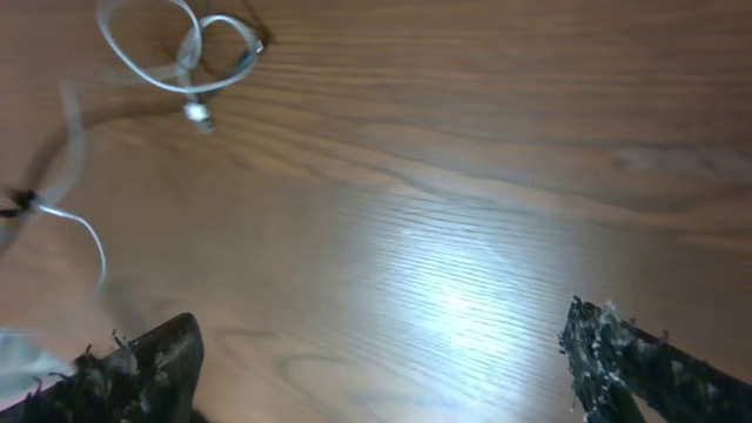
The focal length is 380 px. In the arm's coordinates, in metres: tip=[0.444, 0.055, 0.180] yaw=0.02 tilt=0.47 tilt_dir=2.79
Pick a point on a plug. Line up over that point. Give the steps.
Plug: at (195, 114)
Where the gripper would land: (493, 196)
Gap right in the image ≈ -0.278 m
Gap up in the image ≈ 0.052 m
Image right, in the arm's axes = (cos(yaw), sin(yaw)) = (cos(0.02), sin(0.02)) = (1.000, 0.020)
Image up, in the arm's axes = (-sin(yaw), cos(yaw)) = (-0.020, 1.000)
Move = gap right × image right + gap up × image up = -0.278 × (1.000, 0.020) + 0.052 × (-0.020, 1.000) = (-0.279, 0.046) m
New position = tip + move = (0.444, 0.055) + (-0.279, 0.046) = (0.165, 0.101) m
Distance to move = √((-0.279)² + 0.046²) = 0.283 m
Lined up to begin with (within 0.02 m)? 0.283 ≥ 0.02, so no
